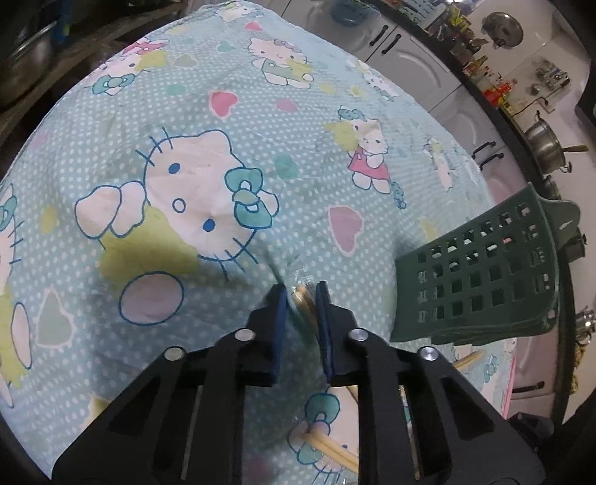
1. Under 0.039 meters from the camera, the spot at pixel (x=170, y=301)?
nope
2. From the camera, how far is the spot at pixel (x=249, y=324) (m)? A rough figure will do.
approximately 0.08 meters
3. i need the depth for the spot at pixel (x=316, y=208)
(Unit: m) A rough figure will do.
approximately 0.15 meters
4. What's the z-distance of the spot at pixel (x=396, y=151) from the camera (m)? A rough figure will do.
approximately 0.23 meters
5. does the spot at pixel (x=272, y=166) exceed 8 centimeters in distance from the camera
yep
